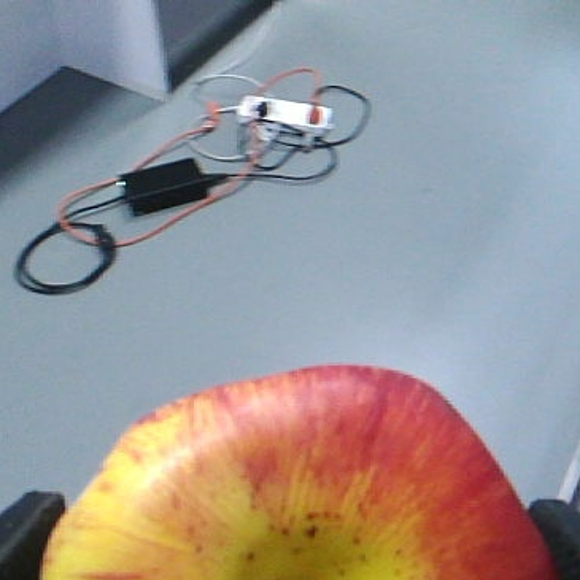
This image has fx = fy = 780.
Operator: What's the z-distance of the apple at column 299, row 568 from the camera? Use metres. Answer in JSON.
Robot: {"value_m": 0.098}
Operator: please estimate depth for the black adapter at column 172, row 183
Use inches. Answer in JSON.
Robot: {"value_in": 66.2}
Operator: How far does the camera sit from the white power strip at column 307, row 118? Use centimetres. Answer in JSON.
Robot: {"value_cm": 187.1}
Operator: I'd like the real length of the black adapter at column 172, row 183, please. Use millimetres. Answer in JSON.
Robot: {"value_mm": 187}
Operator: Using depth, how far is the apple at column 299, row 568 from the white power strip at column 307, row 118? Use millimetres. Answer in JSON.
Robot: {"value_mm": 1870}
